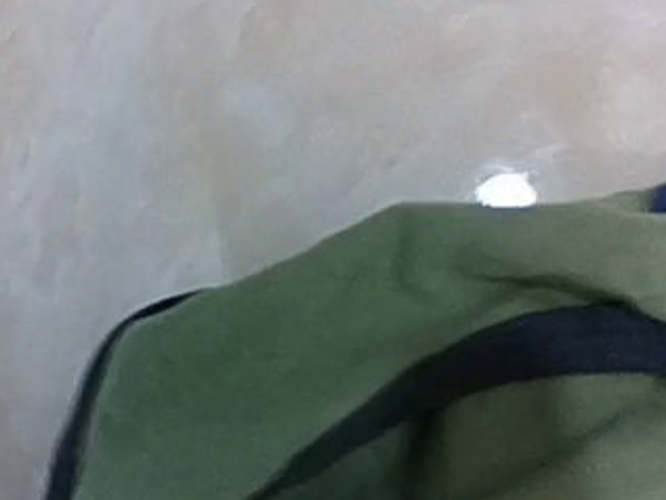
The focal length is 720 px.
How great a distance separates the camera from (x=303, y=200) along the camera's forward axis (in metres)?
0.196

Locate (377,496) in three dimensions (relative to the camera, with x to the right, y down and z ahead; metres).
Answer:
(0.011, 0.059, 0.165)

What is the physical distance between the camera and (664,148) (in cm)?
17.6

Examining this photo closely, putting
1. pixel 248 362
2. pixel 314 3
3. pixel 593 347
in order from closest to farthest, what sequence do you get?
pixel 593 347, pixel 248 362, pixel 314 3

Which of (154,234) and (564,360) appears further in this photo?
(154,234)

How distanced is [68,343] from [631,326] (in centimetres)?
16.1

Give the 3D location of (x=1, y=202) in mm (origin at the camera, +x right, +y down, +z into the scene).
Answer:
(-110, -16, 219)

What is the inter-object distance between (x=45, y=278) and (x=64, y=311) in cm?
1.3

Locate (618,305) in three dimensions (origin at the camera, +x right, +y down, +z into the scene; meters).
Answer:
(0.064, 0.012, 0.152)

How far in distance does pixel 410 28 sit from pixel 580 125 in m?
0.054

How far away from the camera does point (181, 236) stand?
204 mm

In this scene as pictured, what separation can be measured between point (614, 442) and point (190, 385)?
103mm

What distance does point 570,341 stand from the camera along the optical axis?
0.153 metres

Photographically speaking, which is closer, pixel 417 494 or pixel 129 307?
pixel 417 494

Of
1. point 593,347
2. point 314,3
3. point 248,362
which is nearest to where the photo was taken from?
point 593,347

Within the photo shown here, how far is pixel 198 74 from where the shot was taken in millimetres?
206

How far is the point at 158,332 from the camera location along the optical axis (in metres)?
0.181

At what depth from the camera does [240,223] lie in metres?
0.200

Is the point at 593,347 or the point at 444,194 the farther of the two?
the point at 444,194

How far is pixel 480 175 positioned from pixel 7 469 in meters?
0.175

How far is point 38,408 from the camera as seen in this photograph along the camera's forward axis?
0.690 feet

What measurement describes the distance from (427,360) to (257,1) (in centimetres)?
11.6

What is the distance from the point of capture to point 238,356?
0.571 feet
